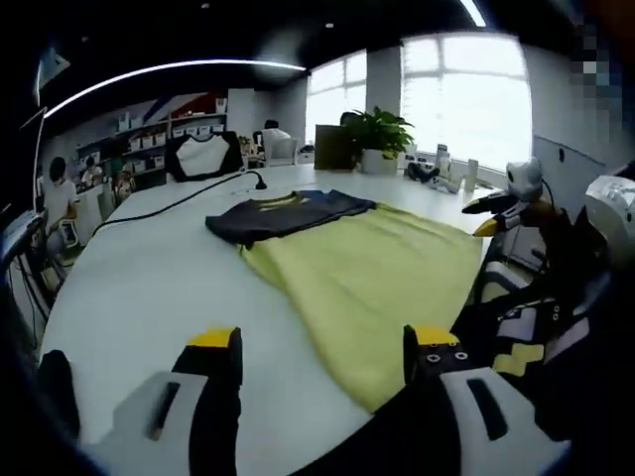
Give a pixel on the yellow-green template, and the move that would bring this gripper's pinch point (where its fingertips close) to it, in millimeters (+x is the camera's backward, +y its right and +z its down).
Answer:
(378, 277), offset (-98, 62, -5)

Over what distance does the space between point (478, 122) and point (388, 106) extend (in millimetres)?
1297

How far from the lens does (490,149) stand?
159.3 cm

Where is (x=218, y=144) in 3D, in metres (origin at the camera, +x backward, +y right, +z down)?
(-1.033, -0.625, -0.540)

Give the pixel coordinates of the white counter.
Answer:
(148, 288)

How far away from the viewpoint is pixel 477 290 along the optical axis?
38.3 cm

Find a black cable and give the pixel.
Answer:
(172, 206)

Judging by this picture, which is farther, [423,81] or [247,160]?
[247,160]

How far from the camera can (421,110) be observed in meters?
2.124

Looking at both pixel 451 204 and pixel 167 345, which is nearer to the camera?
pixel 167 345

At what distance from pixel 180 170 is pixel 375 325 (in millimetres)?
1175

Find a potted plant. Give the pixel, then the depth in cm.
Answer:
(378, 134), 93.1 cm

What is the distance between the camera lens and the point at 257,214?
0.377m

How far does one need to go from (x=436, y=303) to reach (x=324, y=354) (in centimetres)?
12.1

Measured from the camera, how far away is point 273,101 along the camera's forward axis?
15.460ft

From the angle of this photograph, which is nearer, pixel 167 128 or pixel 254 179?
pixel 254 179

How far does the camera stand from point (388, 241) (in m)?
0.306

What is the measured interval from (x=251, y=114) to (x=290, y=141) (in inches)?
112.60

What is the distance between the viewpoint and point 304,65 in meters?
3.234

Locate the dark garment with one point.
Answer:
(288, 213)

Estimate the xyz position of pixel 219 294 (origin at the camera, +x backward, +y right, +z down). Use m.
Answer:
(-0.186, -0.106, 0.059)

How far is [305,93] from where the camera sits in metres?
3.819
